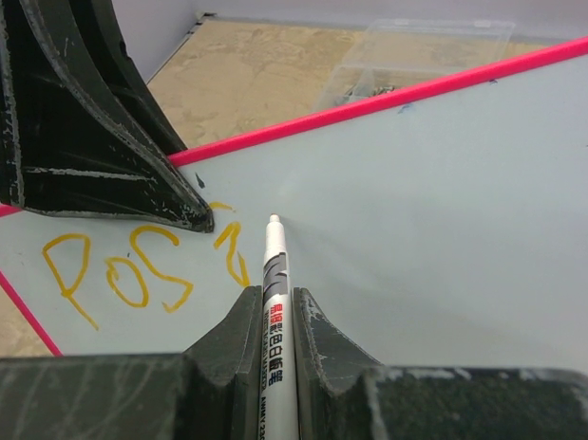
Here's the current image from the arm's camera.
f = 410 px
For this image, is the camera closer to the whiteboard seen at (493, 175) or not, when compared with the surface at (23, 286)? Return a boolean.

true

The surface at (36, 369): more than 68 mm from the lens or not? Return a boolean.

false

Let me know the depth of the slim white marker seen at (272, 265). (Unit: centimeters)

14.2 cm

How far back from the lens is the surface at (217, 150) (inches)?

6.9 in

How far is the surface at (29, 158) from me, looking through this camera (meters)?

0.156 m

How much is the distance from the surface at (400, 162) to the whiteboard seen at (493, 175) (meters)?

0.037 m

